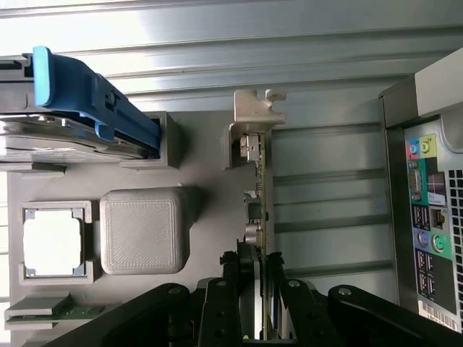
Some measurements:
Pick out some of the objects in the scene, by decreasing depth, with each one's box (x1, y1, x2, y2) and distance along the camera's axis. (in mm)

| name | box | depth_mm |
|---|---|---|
| gray fixture board | [0, 0, 463, 301] | 242 |
| gray fixture board | [8, 111, 255, 304] | 236 |
| gray plastic block | [5, 292, 71, 319] | 212 |
| gray plastic block | [119, 112, 183, 170] | 208 |
| gray plastic block | [0, 162, 66, 178] | 200 |
| desktop computer tower | [379, 50, 463, 332] | 185 |
| gray plastic block | [100, 187, 200, 275] | 94 |

